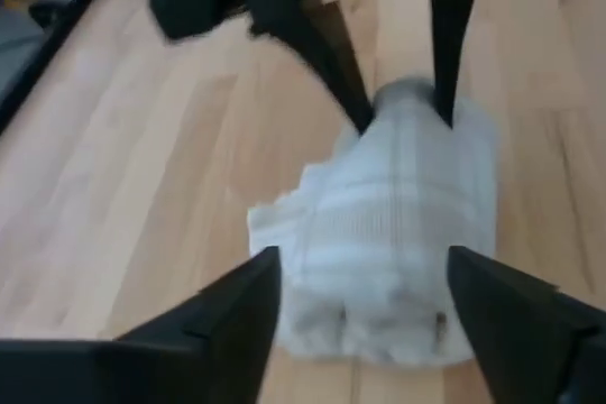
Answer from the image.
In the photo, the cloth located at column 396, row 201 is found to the right of the gripper.
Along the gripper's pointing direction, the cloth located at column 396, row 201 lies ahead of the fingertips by 48 mm.
